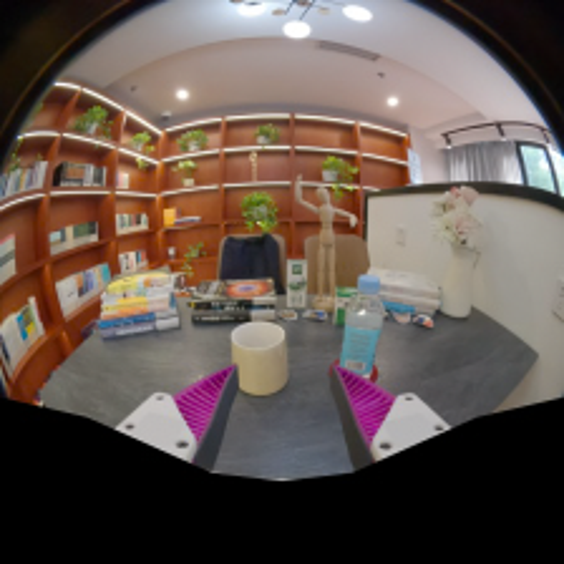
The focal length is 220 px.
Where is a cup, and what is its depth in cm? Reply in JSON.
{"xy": [260, 353], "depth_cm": 27.6}
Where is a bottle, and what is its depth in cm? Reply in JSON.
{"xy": [366, 313], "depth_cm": 27.4}
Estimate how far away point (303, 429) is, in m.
0.23
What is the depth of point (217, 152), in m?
2.12
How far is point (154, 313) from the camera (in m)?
0.47
